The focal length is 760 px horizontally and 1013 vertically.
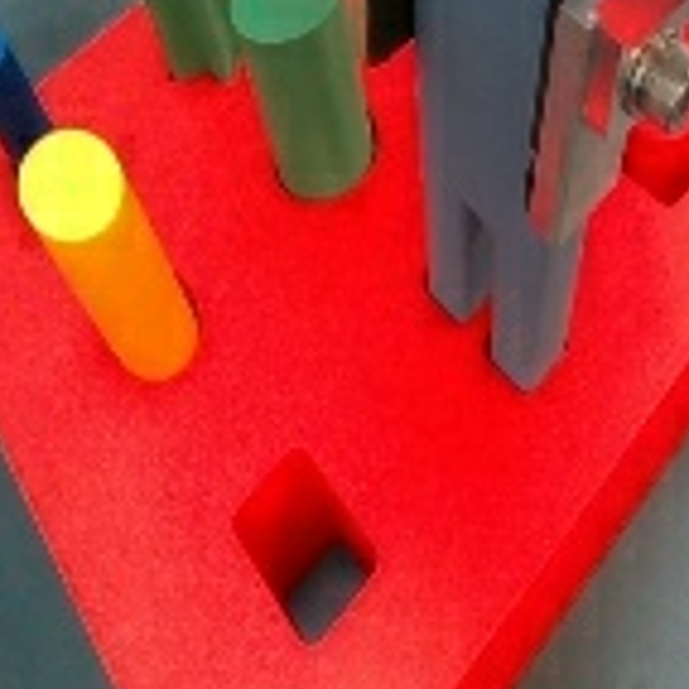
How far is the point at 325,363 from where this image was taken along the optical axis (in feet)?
0.715

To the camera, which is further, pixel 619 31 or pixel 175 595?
pixel 175 595

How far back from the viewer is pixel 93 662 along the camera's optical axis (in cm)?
25.0

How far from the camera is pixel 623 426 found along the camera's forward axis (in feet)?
0.624

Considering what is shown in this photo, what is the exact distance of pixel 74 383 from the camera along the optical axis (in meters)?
0.233

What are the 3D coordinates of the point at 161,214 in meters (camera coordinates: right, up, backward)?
(-0.060, 0.033, -0.255)

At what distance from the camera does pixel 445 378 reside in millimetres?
207

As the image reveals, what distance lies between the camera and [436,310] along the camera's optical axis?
8.53 inches

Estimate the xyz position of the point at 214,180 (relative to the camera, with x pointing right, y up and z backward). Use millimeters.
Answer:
(-43, 42, -256)

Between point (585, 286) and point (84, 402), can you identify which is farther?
point (84, 402)

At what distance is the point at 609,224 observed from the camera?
216mm

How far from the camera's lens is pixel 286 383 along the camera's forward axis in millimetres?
218

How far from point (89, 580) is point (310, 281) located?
8.5 centimetres

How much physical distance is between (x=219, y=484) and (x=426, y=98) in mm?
98

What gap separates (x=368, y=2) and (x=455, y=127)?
2.8 centimetres

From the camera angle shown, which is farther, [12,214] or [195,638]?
[12,214]

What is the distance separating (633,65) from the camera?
10.1 centimetres

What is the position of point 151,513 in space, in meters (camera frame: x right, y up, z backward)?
(-0.050, -0.033, -0.210)

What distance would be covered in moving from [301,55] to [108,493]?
104mm

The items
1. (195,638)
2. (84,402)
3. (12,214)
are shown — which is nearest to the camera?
(195,638)

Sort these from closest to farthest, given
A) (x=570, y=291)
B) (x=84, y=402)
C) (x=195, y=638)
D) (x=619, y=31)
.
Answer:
(x=619, y=31) < (x=570, y=291) < (x=195, y=638) < (x=84, y=402)

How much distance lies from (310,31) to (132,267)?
0.066m

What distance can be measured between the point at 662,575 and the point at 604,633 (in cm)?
2.2
